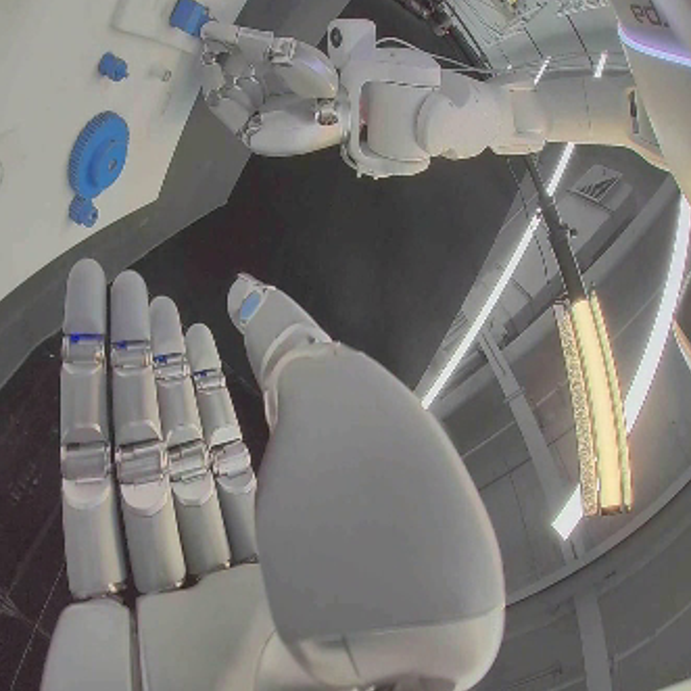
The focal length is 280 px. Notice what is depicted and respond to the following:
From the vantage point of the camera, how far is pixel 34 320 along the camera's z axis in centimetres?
16.0

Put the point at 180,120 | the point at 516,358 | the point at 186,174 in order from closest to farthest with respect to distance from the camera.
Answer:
the point at 180,120
the point at 186,174
the point at 516,358

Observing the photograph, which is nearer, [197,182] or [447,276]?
[197,182]

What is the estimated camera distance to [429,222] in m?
1.072

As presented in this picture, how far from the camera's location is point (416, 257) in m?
1.125

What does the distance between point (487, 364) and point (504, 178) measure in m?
1.674

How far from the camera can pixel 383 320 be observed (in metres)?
1.212

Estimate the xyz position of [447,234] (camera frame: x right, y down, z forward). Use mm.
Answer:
(421, -360, 1105)

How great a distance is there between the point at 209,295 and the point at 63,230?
87.5cm

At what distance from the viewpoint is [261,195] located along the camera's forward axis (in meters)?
0.912

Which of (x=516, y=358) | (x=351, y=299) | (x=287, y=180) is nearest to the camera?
(x=287, y=180)

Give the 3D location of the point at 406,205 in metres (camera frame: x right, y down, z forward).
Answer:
(0.238, -0.421, 1.031)

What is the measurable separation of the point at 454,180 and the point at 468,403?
1917 mm

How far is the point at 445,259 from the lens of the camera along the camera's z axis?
3.761ft

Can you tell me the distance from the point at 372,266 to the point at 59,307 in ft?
3.344

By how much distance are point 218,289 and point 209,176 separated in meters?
0.561

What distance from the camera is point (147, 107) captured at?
0.608 ft

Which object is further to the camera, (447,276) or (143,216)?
(447,276)

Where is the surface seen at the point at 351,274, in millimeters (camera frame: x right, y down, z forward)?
(28, -223, 1109)

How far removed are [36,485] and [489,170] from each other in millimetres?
1681

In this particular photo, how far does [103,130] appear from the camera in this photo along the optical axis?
0.137 m

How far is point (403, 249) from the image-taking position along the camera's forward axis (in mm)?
1101

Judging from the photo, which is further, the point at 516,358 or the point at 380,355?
the point at 516,358
